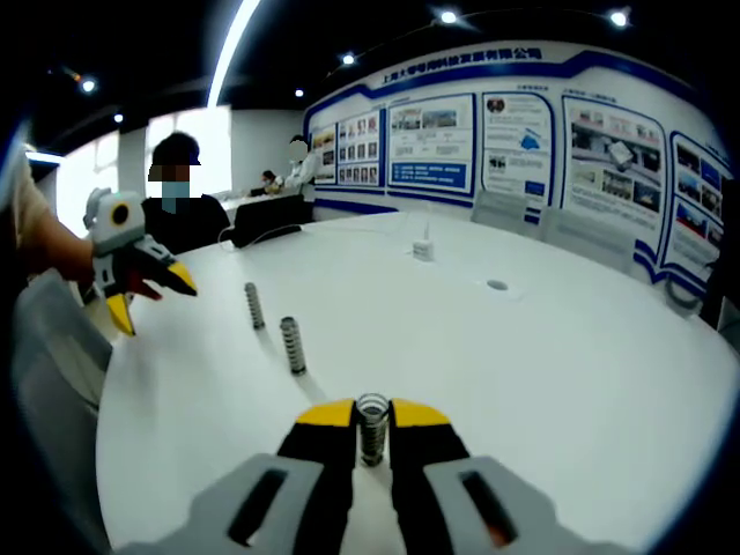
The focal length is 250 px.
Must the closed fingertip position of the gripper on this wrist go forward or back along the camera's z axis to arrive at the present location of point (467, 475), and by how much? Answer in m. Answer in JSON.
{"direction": "back", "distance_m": 0.078}

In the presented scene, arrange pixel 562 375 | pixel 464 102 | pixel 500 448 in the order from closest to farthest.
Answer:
pixel 500 448 → pixel 562 375 → pixel 464 102

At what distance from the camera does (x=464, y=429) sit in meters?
0.152

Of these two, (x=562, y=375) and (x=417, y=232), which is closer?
(x=562, y=375)

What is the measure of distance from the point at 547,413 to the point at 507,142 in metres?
2.173

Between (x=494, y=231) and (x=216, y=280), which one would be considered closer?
(x=216, y=280)

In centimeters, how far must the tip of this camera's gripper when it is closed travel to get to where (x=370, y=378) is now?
8.3

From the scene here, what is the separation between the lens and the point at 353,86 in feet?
8.902

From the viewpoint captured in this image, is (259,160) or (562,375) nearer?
(562,375)

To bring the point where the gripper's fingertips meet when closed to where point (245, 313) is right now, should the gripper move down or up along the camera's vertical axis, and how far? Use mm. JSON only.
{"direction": "up", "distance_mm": 24}

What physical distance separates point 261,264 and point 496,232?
0.786m

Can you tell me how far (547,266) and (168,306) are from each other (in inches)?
31.78

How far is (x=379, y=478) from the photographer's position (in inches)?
4.71

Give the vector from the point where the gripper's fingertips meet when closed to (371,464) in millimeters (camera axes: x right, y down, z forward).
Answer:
(-5, 55, 2)

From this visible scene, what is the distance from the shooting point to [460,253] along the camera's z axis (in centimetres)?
54.8

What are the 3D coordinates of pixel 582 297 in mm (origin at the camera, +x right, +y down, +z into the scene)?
(405, 24, 345)

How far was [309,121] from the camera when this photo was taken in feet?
12.706

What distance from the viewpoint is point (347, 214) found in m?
3.728

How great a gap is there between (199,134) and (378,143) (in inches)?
127.71

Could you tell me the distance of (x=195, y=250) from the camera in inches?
23.28

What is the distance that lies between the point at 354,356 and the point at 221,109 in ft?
16.411

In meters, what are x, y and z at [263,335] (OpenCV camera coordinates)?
(-0.127, 0.058, 0.254)

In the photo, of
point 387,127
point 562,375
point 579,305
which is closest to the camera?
point 562,375

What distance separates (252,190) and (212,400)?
3.446 meters

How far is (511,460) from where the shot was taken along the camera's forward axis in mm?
119

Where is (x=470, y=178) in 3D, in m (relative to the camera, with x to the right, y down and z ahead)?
(0.899, -1.002, 1.998)

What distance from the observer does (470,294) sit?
35.8 cm
